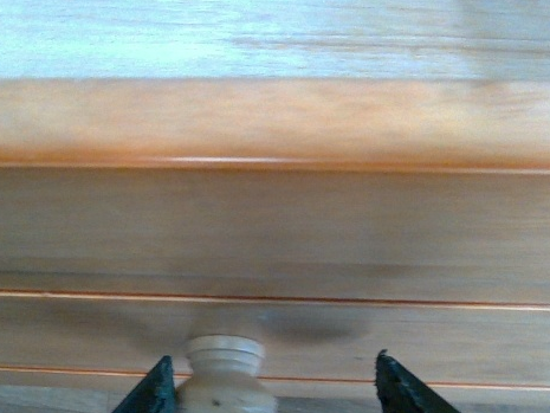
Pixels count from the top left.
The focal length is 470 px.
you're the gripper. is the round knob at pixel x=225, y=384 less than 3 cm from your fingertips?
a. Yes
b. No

a

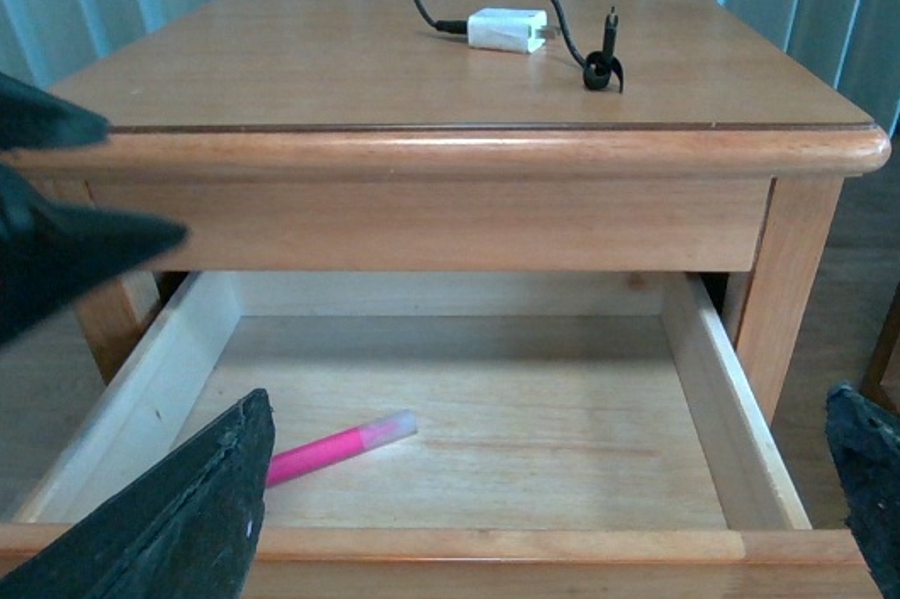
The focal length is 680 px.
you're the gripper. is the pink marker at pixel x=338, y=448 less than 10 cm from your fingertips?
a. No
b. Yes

a

